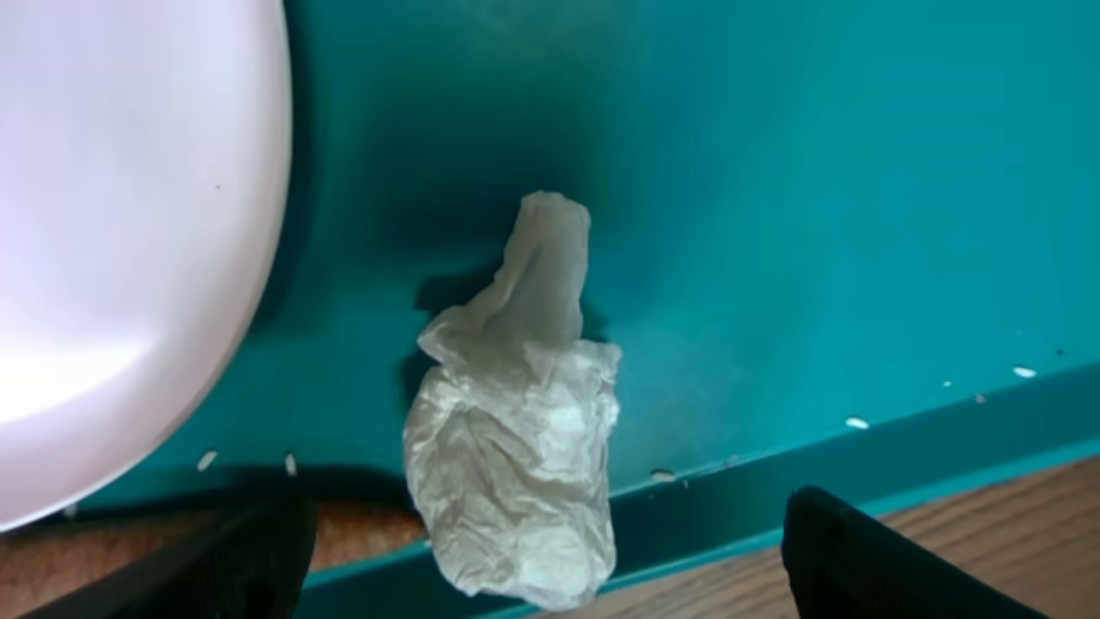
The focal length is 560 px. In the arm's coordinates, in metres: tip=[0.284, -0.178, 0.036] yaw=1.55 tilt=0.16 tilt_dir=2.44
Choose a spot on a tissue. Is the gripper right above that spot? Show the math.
Tissue: pixel (513, 413)
Where the gripper would land: (537, 446)
Error right in the picture ≈ -0.005 m
Error up in the picture ≈ 0.007 m
Picture right, in the arm's axes = (cos(yaw), sin(yaw)) = (cos(1.55), sin(1.55)) = (0.021, 1.000)
Picture up, in the arm's axes = (-sin(yaw), cos(yaw)) = (-1.000, 0.021)
Move = error right × picture right + error up × picture up = -0.005 × (0.021, 1.000) + 0.007 × (-1.000, 0.021) = (-0.007, -0.005) m
Target = tip + move = (0.284, -0.178) + (-0.007, -0.005) = (0.277, -0.183) m
Length of the move = √((-0.007)² + (-0.005)²) = 0.009 m
Lined up (within 0.02 m)? 0.009 < 0.02, so yes
